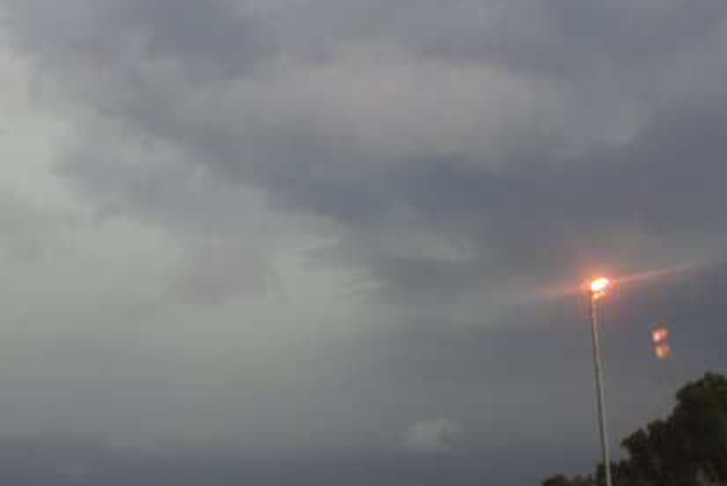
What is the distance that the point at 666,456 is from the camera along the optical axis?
50816mm

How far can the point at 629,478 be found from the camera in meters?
51.8

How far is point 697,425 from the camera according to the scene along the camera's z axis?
4964 centimetres

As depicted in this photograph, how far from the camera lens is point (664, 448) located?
50.8 metres

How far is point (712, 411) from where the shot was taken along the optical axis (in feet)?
161
